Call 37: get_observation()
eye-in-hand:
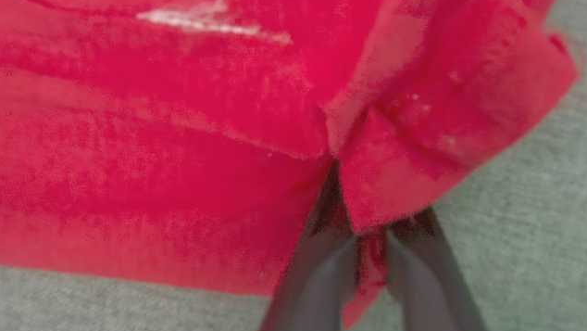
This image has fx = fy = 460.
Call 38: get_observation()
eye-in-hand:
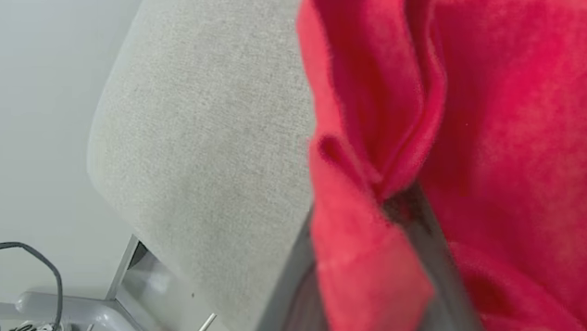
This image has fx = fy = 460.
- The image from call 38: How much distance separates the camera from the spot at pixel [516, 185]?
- 12.1 cm
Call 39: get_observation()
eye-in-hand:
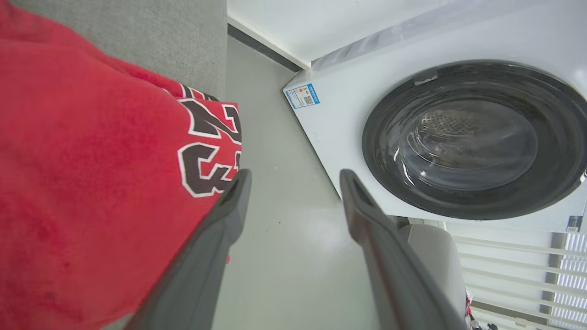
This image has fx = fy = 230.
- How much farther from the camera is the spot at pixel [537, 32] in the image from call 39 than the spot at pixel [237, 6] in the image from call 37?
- 23.5 cm
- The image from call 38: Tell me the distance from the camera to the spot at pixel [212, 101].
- 35.1 cm
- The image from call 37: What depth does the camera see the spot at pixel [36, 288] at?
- 10.6 cm
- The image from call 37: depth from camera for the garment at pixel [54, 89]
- 9.4 cm
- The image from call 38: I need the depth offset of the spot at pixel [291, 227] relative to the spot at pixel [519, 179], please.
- 13.8 cm
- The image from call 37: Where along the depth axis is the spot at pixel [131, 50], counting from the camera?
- 9.1 cm
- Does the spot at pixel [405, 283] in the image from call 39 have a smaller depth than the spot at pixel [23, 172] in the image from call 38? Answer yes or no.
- yes
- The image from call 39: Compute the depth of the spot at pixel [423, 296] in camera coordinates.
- 5.7 cm
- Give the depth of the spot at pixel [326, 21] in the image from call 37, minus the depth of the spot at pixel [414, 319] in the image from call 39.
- 3.1 cm
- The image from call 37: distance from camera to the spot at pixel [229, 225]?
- 9.8 cm
